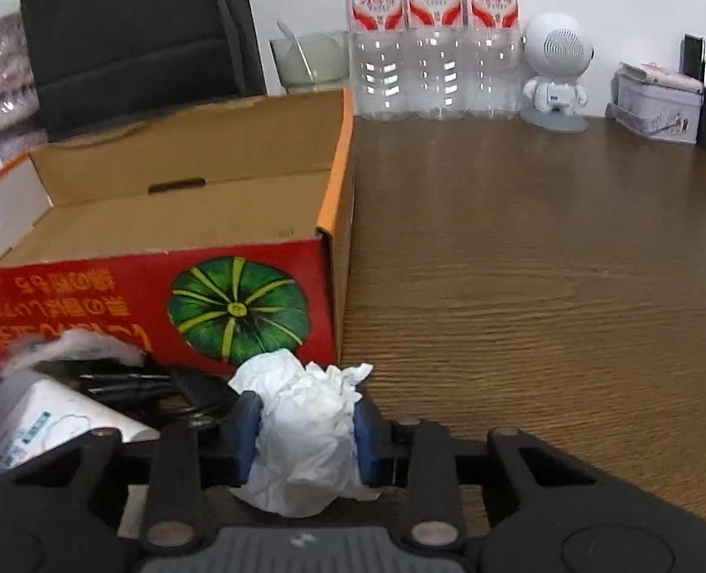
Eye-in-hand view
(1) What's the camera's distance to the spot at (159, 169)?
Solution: 374mm
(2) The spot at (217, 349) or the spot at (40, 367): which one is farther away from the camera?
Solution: the spot at (217, 349)
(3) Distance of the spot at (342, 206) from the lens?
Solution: 191mm
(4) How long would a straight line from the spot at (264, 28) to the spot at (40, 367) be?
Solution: 475mm
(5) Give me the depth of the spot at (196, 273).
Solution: 161mm
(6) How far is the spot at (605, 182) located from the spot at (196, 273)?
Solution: 342mm
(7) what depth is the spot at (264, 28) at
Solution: 472mm
